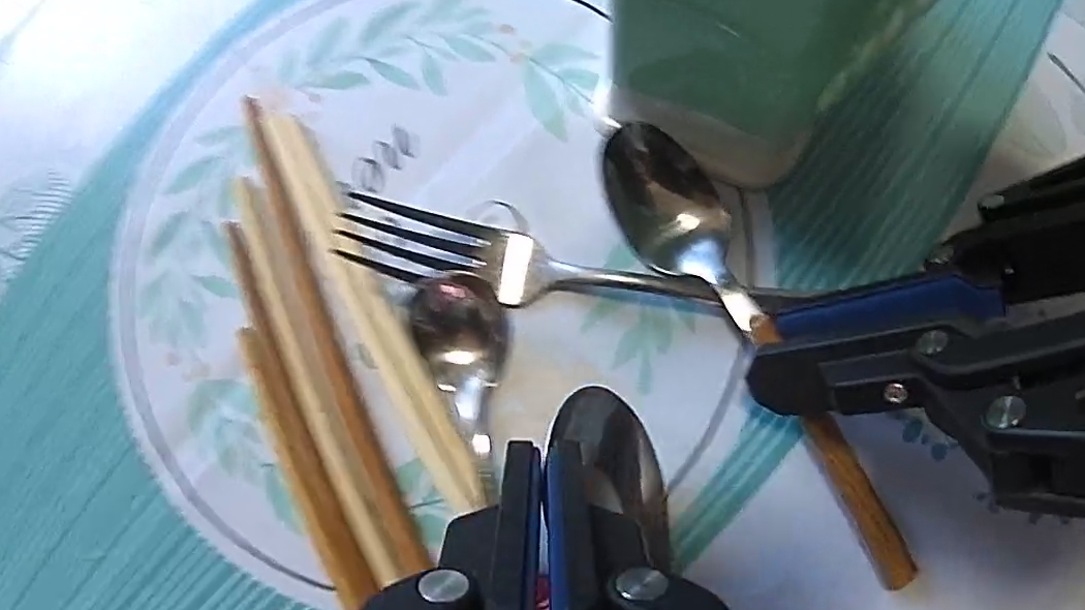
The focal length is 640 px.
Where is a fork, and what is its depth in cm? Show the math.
Pixel: (432, 244)
Edge pixels: (517, 307), (534, 238)
Size in the image = sqrt((534 - 517)^2 + (307 - 238)^2) = 71 px
True size: about 1.9 cm
Depth = focal length * true size / size in the image = 640 * 1.9 / 71 = 17.1 cm
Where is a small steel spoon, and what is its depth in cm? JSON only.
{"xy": [455, 313], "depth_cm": 16.1}
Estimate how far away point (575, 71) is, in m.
0.184
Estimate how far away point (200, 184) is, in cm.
18.0
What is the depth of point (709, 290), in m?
0.155
